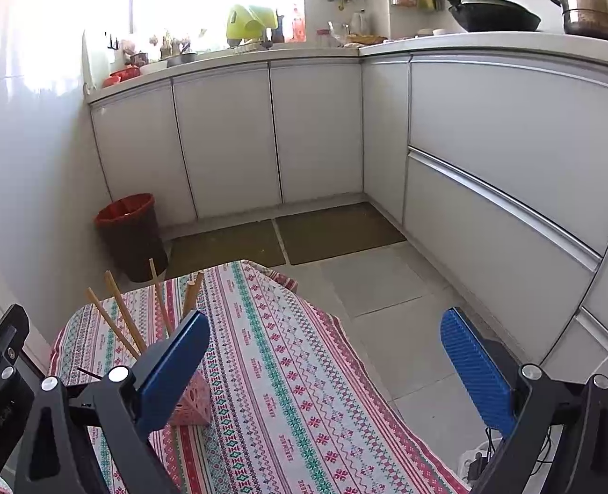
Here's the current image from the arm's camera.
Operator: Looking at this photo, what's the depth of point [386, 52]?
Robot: 81.2 centimeters
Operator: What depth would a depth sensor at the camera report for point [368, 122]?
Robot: 114.1 centimeters
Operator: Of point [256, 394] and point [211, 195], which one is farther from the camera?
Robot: point [211, 195]
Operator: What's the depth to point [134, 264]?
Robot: 101.0 centimeters
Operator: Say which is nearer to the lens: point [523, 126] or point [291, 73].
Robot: point [523, 126]
